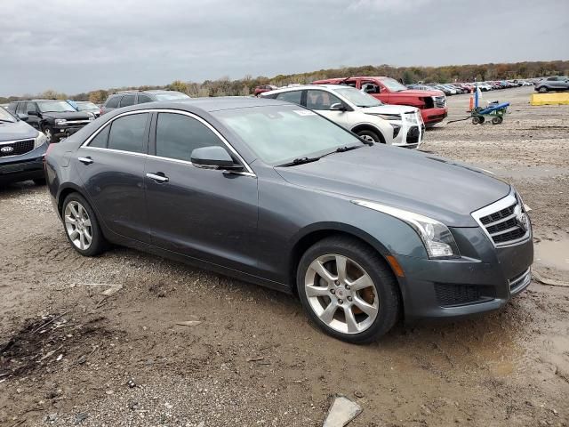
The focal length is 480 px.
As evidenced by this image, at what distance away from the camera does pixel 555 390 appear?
2707 millimetres

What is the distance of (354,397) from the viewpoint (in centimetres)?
274

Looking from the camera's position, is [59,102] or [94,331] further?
[59,102]

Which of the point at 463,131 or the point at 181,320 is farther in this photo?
the point at 463,131

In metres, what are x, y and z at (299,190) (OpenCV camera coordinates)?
(0.10, -0.16, 3.31)

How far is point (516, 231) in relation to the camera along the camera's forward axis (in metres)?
3.18

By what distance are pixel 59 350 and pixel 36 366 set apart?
19 centimetres

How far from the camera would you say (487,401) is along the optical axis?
104 inches

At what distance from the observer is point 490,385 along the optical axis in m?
2.78

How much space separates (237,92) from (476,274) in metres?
59.2

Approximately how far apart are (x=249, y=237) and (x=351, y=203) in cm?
86

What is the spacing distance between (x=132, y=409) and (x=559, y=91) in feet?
174

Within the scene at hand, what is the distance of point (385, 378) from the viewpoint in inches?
114

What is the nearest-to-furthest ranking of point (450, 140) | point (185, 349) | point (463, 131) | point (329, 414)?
point (329, 414)
point (185, 349)
point (450, 140)
point (463, 131)

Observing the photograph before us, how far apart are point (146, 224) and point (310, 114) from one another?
1.90 meters

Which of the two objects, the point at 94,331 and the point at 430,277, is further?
the point at 94,331

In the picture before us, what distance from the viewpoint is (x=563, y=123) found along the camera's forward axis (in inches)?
660

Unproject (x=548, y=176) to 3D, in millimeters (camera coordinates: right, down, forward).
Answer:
(4487, -628, 8180)

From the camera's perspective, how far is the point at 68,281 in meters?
4.50

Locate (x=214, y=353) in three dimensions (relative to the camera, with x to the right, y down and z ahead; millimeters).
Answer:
(-468, 939, 3223)

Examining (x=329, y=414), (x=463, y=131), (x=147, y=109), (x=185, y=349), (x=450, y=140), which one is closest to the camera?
(x=329, y=414)

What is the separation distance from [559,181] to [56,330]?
754 cm

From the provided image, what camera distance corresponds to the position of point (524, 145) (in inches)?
475
